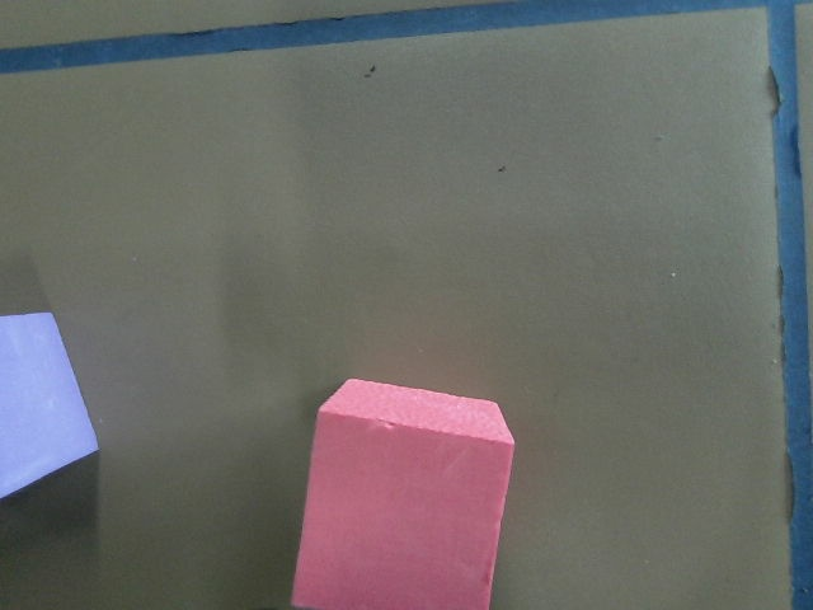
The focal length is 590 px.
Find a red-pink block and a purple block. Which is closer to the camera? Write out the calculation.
Red-pink block: at (410, 464), depth ≈ 17.5 cm
Purple block: at (46, 431), depth ≈ 21.8 cm
Depths: 17.5 < 21.8
Answer: red-pink block
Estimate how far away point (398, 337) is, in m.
0.235
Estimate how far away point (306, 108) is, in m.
0.234
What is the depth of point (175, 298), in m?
0.240
